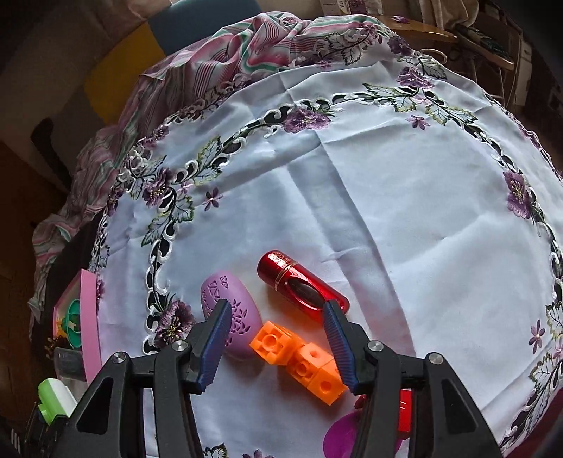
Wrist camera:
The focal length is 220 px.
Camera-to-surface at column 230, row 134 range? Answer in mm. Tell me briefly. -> Maybe 272 millimetres.
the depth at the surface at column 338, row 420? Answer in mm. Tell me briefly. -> Somewhere near 109 millimetres.
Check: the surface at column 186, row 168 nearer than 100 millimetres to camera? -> no
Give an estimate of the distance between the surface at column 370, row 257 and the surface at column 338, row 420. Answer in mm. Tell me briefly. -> Roughly 123 millimetres in a straight line.
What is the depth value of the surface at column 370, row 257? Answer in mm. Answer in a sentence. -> I'd say 152 millimetres.
